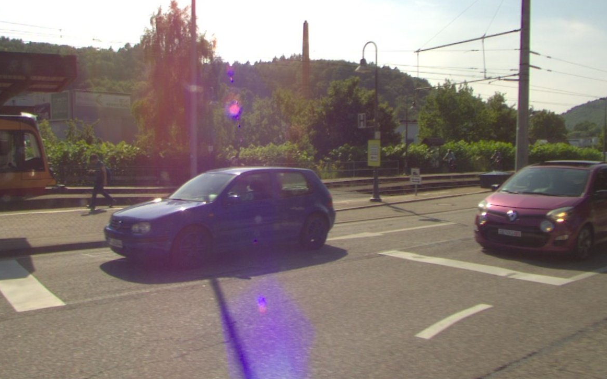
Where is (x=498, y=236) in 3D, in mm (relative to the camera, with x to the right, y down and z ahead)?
(3085, 709, 8694)

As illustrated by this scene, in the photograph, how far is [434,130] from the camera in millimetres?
66801

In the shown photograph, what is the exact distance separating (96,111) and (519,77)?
48.1 metres

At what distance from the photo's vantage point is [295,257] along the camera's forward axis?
8519 mm

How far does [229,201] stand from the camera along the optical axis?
770 centimetres

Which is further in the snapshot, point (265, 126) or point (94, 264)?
point (265, 126)

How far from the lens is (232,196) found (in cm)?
787

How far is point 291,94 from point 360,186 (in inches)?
1098

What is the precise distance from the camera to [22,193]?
59.7 feet

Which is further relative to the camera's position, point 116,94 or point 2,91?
point 116,94

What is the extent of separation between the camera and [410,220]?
46.6 feet

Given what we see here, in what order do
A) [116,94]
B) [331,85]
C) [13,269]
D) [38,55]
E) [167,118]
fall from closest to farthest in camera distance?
[13,269]
[38,55]
[167,118]
[331,85]
[116,94]

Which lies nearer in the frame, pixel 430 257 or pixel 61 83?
pixel 430 257

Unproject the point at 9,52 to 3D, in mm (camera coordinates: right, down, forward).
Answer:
(-5776, -2587, 9394)

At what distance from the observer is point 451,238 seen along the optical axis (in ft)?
35.3

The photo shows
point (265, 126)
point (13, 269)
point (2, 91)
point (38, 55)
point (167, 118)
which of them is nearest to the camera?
point (13, 269)

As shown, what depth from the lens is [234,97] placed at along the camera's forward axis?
5220 centimetres

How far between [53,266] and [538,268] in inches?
282

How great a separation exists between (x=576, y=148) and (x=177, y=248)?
195 ft

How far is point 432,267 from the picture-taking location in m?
7.76

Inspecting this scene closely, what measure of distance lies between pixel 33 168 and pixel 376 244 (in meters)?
14.4

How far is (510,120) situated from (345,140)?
36.0 metres

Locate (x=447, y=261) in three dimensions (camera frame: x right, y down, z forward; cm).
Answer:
(219, 106, 828)
